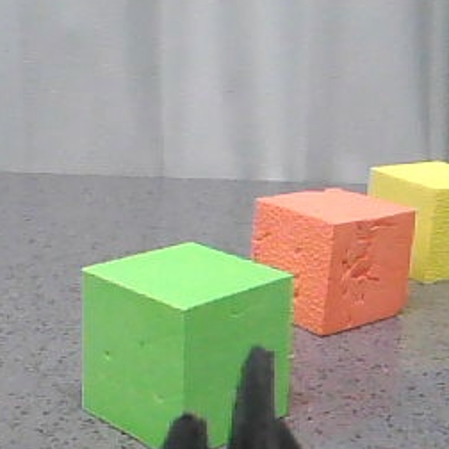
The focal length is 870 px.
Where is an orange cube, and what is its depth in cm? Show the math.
Position in the image: (341, 241)
Edges: (252, 253), (408, 270)
Span in the image = √((408 - 252)² + (270 - 253)²) = 157 px
True span ≈ 8.4 cm
Depth = focal length · true span / span in the image = 870 · 8.4 / 157 = 46.5 cm
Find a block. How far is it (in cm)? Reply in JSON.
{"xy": [175, 316], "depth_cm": 30.9}
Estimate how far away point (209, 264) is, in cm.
35.4
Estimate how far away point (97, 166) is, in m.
0.79
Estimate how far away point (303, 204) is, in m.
0.46
